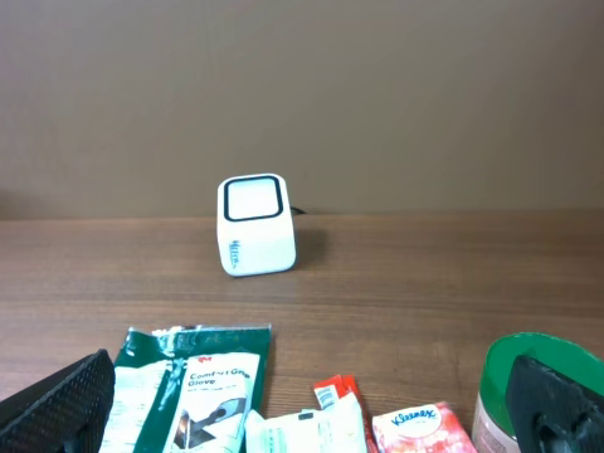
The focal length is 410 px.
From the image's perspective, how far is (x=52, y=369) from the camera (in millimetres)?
374

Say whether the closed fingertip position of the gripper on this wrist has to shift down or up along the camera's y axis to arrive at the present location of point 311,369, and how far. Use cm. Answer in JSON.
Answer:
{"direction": "down", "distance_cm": 8.7}

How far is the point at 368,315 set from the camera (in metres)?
0.406

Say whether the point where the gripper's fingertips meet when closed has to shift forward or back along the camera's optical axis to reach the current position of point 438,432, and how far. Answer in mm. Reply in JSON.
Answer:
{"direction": "forward", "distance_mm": 158}

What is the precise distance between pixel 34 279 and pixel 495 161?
25.01 inches

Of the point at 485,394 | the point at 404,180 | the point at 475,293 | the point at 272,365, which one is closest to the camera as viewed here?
the point at 485,394

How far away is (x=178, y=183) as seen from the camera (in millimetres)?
652

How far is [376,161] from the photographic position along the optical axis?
0.590 metres

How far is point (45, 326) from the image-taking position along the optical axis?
434mm

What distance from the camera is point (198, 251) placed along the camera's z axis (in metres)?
0.561

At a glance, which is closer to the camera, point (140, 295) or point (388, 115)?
point (140, 295)

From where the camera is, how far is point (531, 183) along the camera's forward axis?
1.874ft

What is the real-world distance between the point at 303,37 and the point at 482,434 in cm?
48.1

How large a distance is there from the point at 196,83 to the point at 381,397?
0.471 meters

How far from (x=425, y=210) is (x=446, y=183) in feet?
0.169

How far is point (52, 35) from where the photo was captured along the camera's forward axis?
569 mm

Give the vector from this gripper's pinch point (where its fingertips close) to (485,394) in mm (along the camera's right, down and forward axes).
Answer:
(98, 57, 124)

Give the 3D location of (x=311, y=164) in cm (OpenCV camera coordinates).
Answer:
(1.5, -9.3, 60.7)

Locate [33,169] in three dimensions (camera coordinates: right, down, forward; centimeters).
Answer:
(-44.3, -9.5, 67.7)

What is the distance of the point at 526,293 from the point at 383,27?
358mm

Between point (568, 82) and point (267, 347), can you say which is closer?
point (267, 347)

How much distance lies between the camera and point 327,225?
59.8cm

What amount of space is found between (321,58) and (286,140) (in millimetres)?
123

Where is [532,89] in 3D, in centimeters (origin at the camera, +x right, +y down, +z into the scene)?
(29.8, -17.6, 51.5)

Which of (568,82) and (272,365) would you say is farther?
(568,82)

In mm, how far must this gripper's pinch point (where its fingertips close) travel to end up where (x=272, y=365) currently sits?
275

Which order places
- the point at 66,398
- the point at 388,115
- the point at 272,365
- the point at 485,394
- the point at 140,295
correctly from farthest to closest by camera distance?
the point at 388,115 → the point at 140,295 → the point at 272,365 → the point at 485,394 → the point at 66,398
